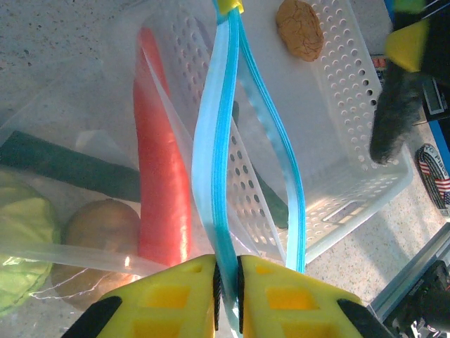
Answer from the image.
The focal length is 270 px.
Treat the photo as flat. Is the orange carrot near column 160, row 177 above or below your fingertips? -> above
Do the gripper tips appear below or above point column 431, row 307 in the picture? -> above
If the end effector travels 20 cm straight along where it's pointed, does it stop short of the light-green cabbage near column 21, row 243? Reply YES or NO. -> NO
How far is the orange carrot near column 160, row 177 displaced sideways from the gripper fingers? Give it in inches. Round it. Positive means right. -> -2
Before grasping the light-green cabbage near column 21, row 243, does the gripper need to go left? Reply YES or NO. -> YES
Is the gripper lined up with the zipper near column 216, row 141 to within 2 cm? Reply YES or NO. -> NO
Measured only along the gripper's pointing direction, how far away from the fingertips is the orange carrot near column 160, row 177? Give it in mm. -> 135
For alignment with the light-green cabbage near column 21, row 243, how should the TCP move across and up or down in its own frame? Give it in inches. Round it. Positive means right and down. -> (-5, 2)
